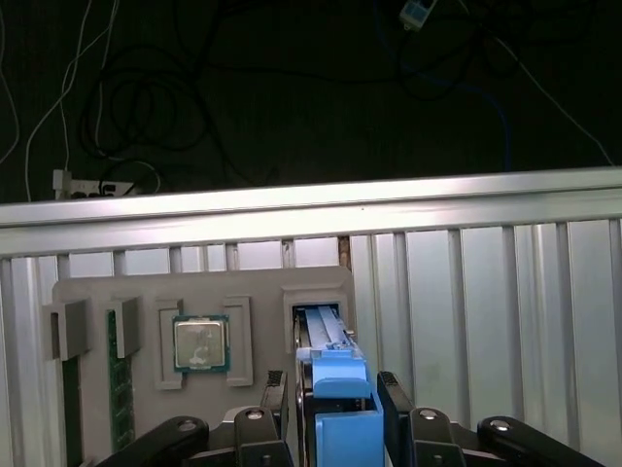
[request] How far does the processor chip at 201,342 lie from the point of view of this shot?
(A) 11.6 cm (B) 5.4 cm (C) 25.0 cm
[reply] C
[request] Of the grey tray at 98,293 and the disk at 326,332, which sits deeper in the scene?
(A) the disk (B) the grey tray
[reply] B
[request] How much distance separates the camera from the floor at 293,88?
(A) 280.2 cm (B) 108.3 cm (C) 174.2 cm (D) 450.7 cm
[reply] B
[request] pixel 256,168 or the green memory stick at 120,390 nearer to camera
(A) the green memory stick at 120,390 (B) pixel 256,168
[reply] A
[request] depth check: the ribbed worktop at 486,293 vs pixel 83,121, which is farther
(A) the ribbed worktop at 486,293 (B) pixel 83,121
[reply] B
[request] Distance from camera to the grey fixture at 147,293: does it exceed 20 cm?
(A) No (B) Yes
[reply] B
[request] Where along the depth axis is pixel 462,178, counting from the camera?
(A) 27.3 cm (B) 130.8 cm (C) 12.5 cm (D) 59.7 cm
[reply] A
